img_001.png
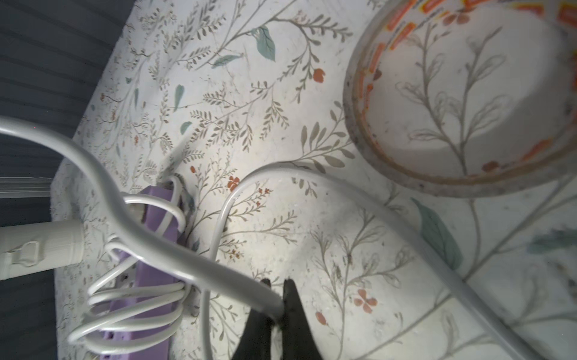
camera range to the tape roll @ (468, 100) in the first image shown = 0.095m
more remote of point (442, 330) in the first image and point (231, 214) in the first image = Point (231, 214) in the first image
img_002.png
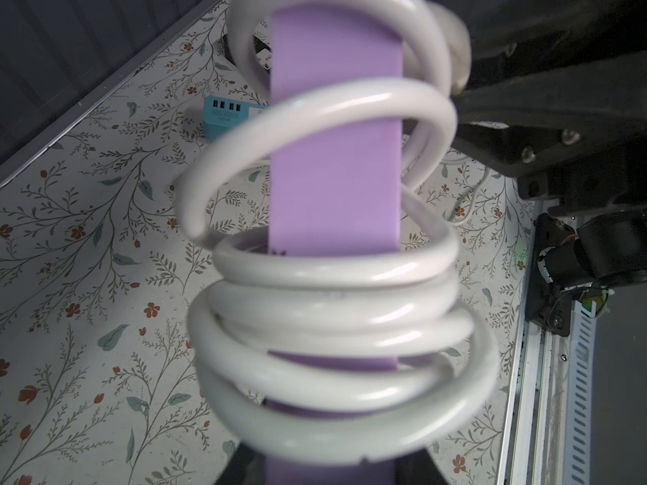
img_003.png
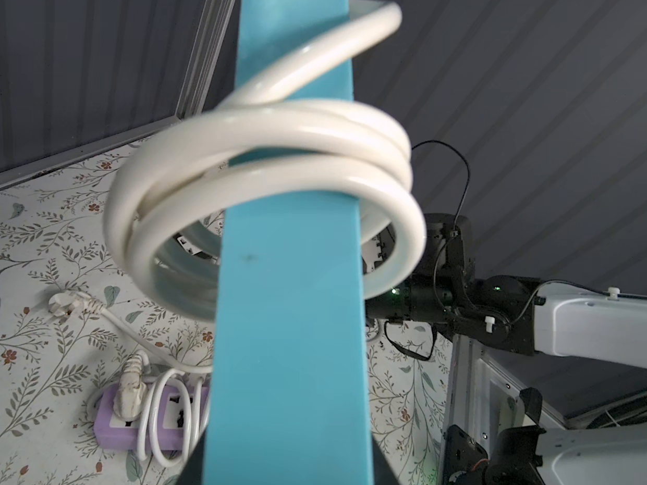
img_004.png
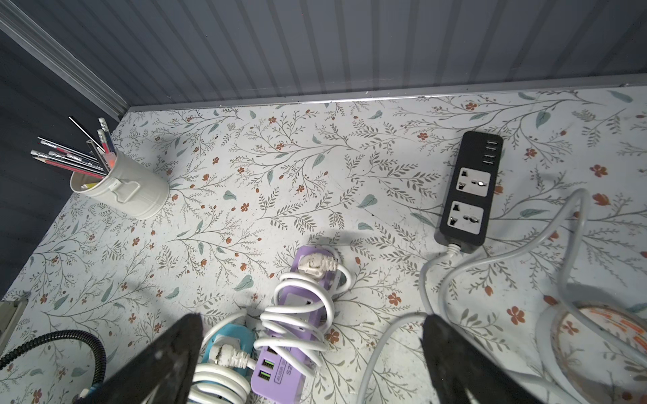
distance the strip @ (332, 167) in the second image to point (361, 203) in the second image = 0.010m
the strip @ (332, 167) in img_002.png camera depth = 0.061m
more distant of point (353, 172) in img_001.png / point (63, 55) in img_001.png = Point (63, 55) in img_001.png
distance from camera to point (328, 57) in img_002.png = 0.061m
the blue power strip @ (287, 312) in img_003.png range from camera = 0.072m
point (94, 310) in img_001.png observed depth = 0.159m
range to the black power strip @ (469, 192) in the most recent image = 0.294m
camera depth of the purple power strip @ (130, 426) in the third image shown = 0.325m
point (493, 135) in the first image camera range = 0.090m
